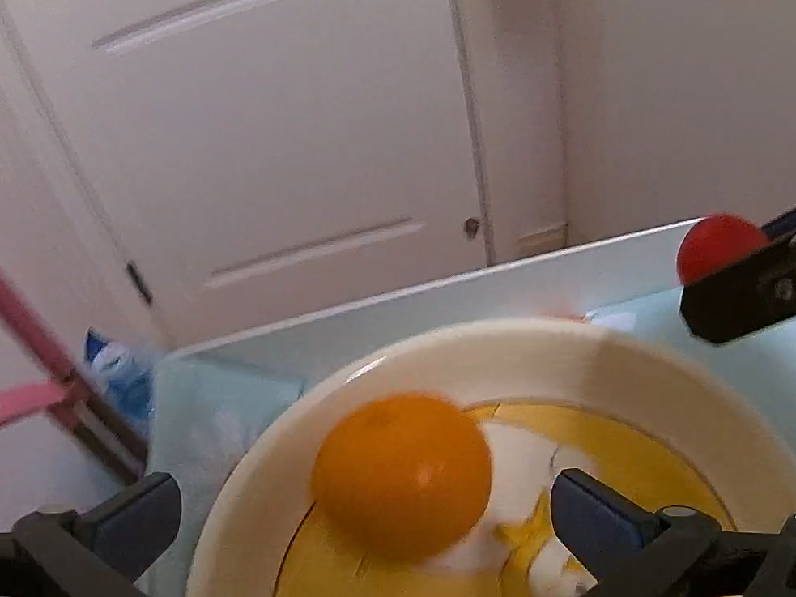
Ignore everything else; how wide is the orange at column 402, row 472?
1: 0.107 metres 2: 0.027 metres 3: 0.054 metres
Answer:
3: 0.054 metres
